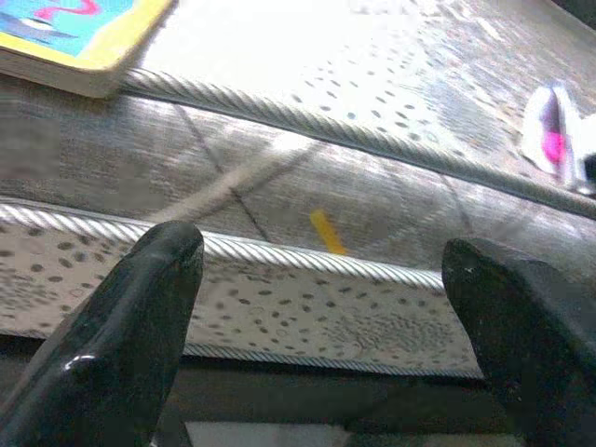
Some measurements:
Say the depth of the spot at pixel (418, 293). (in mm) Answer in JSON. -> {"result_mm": 249}
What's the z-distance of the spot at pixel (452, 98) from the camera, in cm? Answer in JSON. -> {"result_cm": 29.4}
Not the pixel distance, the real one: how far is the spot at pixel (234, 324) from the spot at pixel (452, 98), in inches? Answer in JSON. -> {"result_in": 9.4}
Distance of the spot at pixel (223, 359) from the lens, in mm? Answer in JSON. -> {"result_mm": 311}
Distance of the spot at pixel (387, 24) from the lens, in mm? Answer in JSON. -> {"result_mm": 375}
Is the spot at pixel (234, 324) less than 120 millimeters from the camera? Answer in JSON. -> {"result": false}
